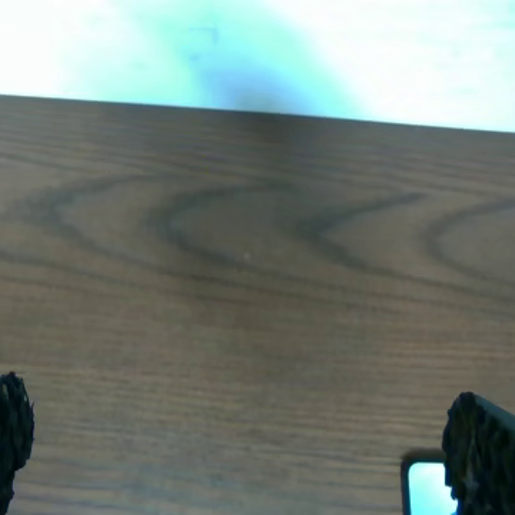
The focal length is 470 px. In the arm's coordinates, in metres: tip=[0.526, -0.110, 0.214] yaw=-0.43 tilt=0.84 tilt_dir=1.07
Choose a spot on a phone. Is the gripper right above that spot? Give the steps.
Phone: pixel (427, 494)
Where the gripper would land: (208, 436)
Gap right in the picture ≈ 0.134 m
Gap up in the picture ≈ -0.032 m
Picture right, in the arm's axes = (cos(yaw), sin(yaw)) = (cos(-0.43), sin(-0.43)) = (0.909, -0.417)
Picture up, in the arm's axes = (-sin(yaw), cos(yaw)) = (0.417, 0.909)
Move = gap right × picture right + gap up × picture up = 0.134 × (0.909, -0.417) + (-0.032) × (0.417, 0.909) = (0.108, -0.085) m
New position = tip + move = (0.526, -0.110) + (0.108, -0.085) = (0.634, -0.195) m
Distance to move = √(0.108² + (-0.085)²) = 0.137 m
Lined up (within 0.02 m)? 0.137 ≥ 0.02, so no
